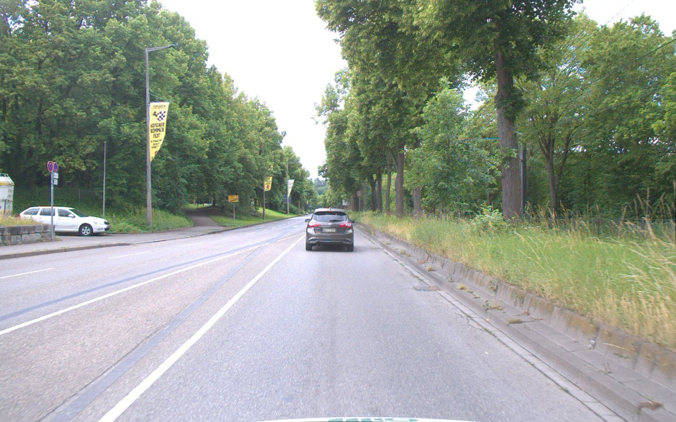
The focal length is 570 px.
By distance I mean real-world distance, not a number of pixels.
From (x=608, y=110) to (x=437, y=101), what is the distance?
50.8ft

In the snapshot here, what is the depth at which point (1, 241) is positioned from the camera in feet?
67.6

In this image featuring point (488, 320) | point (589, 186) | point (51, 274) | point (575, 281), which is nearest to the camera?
point (575, 281)

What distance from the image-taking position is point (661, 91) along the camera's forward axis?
28.6 m

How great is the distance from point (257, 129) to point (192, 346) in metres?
63.4

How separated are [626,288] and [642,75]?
34.0m

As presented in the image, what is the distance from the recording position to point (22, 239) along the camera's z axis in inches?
864

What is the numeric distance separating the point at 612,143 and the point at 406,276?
82.3ft

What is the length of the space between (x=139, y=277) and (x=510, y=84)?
1044 centimetres

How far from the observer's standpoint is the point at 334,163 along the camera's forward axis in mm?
59885

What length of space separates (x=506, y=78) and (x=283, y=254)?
29.2 feet

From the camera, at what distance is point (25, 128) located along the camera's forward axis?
114 feet

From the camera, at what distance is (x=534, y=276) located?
7725 mm

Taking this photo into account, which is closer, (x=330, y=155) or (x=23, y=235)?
(x=23, y=235)

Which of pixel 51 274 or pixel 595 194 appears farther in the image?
pixel 595 194

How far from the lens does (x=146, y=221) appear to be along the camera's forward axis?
117ft

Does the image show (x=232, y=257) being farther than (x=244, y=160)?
No

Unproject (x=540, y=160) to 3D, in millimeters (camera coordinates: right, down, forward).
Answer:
(17662, -4059, 50839)

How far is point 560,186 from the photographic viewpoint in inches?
1821

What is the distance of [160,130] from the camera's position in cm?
3557

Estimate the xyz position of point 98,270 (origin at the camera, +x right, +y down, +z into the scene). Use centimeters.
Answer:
(-600, 146, 1390)

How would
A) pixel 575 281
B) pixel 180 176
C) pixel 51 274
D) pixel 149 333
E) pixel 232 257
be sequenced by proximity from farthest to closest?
pixel 180 176
pixel 232 257
pixel 51 274
pixel 149 333
pixel 575 281

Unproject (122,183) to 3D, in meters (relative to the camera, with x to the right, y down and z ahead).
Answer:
(-14.06, -1.46, 36.15)
